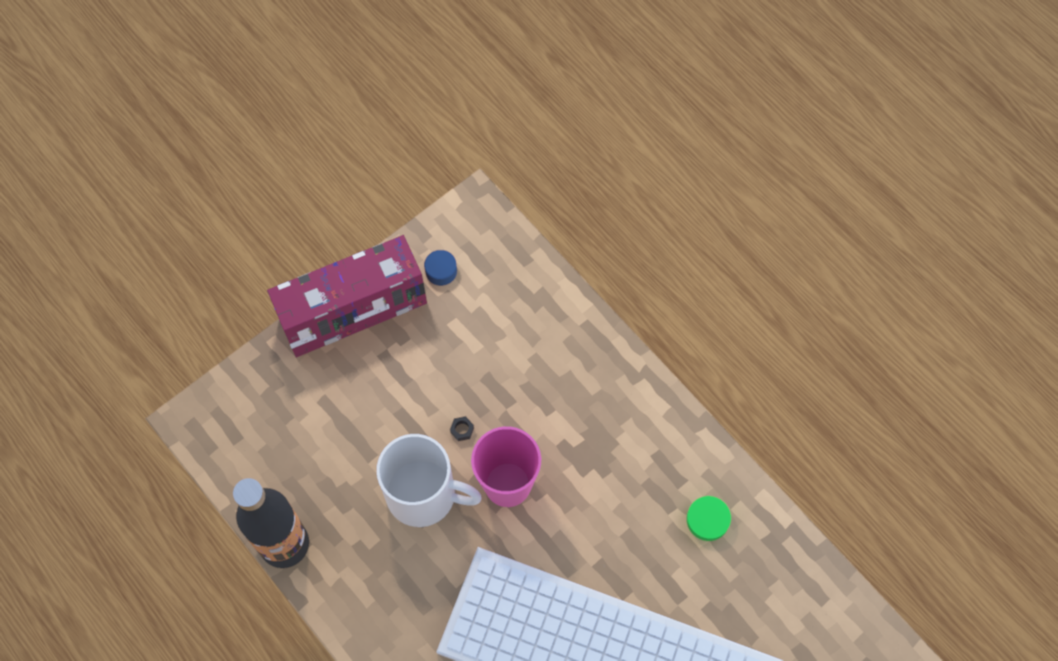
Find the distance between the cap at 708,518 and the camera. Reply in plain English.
Looks like 170 cm.
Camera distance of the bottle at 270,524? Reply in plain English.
About 154 cm.
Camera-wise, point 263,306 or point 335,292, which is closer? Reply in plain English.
It's point 335,292.
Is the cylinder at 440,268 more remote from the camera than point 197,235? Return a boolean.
False
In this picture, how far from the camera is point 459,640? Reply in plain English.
I'd say 164 cm.
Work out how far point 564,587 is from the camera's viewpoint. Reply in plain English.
The depth is 167 cm.
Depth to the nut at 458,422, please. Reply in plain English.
I'd estimate 175 cm.
